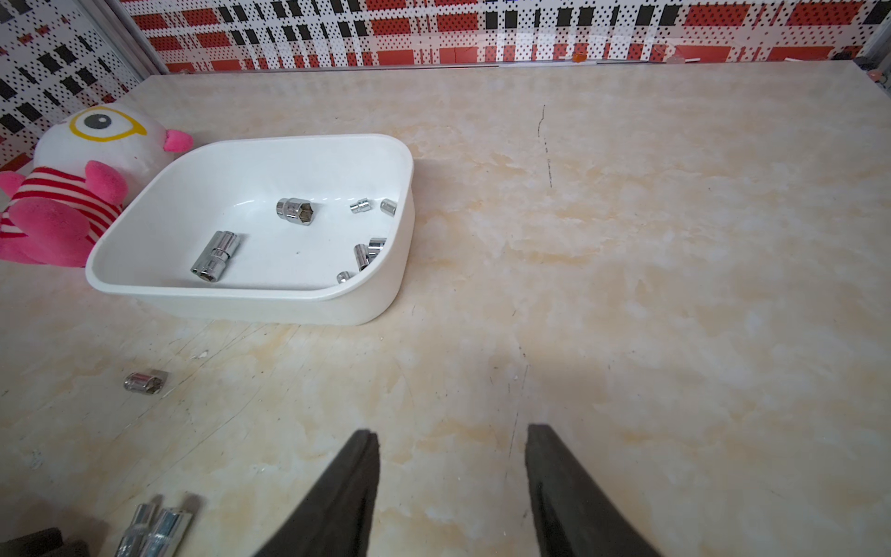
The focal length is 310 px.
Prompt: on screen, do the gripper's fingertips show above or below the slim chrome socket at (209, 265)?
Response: below

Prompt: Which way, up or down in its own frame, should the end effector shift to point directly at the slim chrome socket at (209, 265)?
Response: down

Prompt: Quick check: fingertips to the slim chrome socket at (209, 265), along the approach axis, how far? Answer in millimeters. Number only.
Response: 202

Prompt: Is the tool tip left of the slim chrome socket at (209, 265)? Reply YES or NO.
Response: NO

